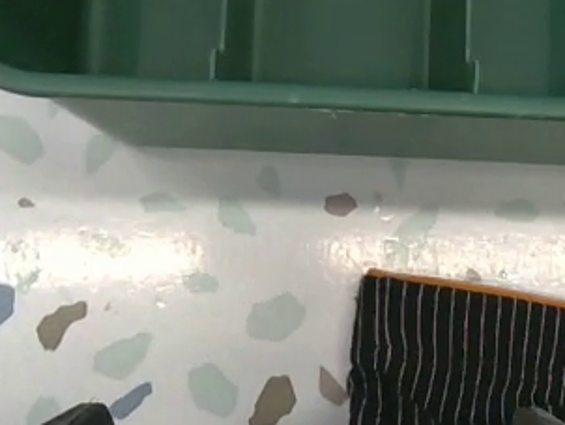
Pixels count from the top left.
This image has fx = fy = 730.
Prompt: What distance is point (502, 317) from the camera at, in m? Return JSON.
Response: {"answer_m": 0.23}

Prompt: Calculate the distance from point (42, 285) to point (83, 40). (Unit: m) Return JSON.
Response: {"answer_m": 0.08}

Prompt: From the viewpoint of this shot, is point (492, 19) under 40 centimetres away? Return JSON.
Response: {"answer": true}

